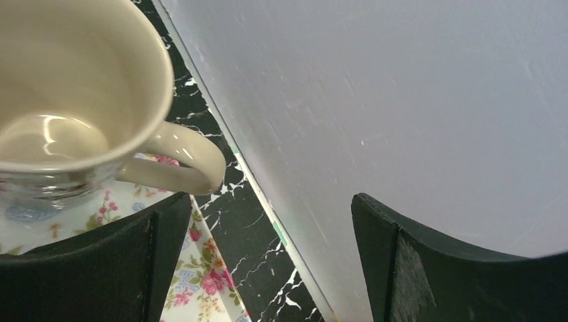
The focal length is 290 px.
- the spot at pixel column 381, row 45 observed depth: 0.193 m.
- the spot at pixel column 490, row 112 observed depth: 0.167 m.
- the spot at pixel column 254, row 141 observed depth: 0.308 m.
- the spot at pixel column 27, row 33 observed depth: 0.140 m.
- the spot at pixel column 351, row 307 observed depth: 0.317 m.
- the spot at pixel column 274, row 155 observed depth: 0.298 m.
